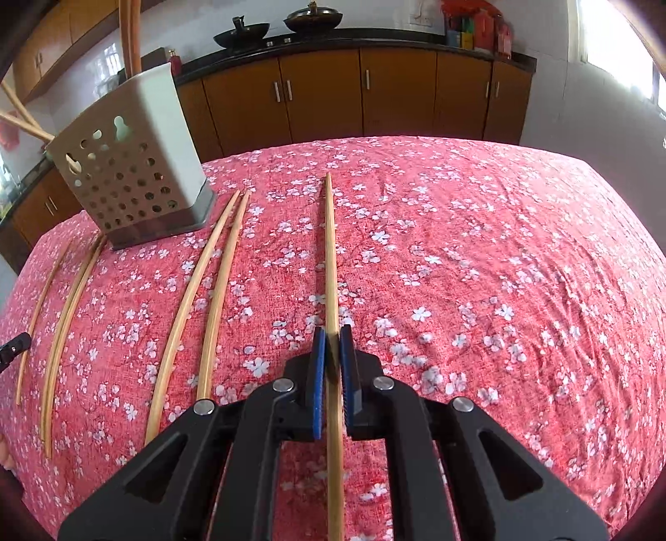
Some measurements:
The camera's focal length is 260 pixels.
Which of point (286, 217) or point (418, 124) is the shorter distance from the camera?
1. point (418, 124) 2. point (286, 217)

2.

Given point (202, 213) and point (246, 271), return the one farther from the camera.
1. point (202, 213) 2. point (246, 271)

1.

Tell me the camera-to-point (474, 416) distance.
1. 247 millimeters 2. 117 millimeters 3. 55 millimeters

3.

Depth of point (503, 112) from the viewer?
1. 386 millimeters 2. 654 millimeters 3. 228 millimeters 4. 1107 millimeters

4.

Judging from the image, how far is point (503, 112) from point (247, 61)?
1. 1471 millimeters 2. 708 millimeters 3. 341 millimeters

1.

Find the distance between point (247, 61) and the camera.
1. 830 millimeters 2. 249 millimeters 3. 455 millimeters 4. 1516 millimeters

1.

